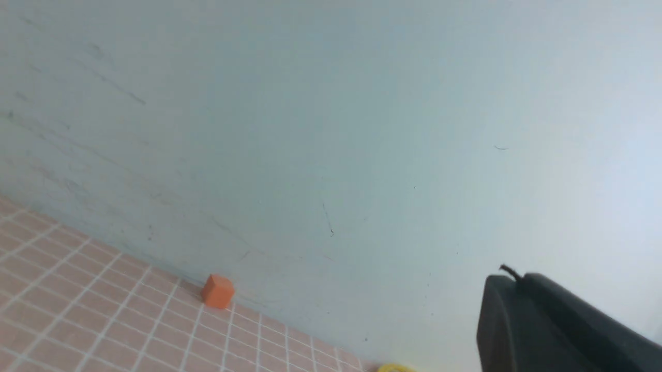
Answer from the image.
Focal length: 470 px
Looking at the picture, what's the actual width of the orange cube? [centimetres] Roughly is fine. 5
